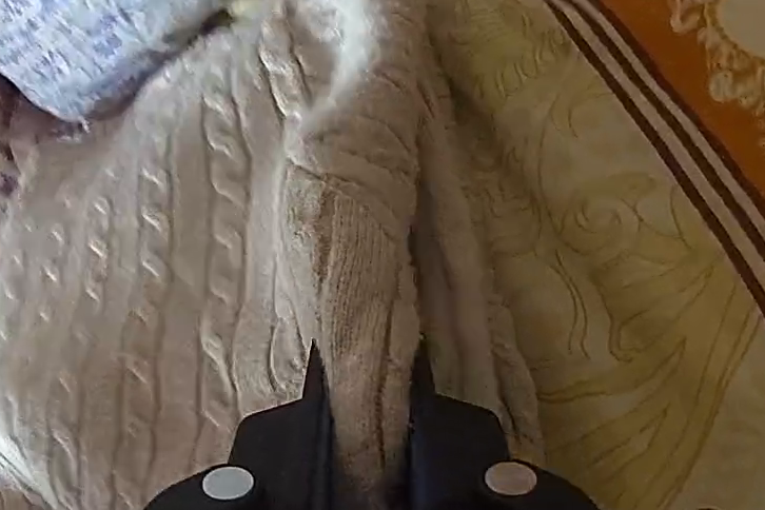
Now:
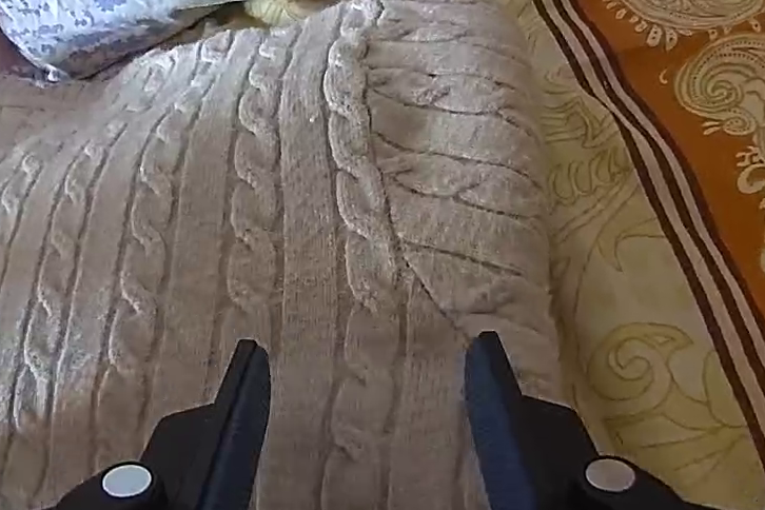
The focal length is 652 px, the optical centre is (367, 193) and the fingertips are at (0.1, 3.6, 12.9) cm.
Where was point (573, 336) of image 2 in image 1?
[543, 205]
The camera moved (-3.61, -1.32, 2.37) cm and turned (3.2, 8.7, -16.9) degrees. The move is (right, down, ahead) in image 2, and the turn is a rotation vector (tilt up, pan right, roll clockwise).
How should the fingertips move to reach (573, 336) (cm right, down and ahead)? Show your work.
Same point in image 1: (543, 205)
Lens distortion: small
Without the rotation = (543, 205) rotated by (-3.2, -8.7, 16.9) degrees = (426, 275)
Parallax in x = 426 − 573 = -147 px
Pixels from centre = 426 − 367 = 59 px
Depth = (focal length × move right − pixels from centre × move ahead) / parallax = (652 × (-3.61) − 59 × 2.37) / (-147) = (-2353.72 − 139.83) / (-147) = -2493.55 / (-147) = 17.0 cm
Right of the camera ≈ 5.7 cm
Down from the camera ≈ 3.9 cm
From the fingertips = (right, down, depth) − fingertips = (5.7, 3.9, 17.0) − (0.1, 3.6, 12.9) = (5.6, 0.3, 4.1) cm
Between the fingers? no
